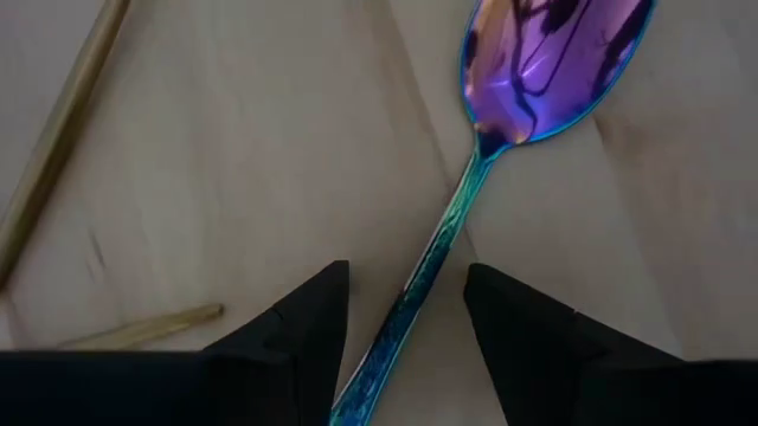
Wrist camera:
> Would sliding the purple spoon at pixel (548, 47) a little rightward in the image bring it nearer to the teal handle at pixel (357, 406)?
no
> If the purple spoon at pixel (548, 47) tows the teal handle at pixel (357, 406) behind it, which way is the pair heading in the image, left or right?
right
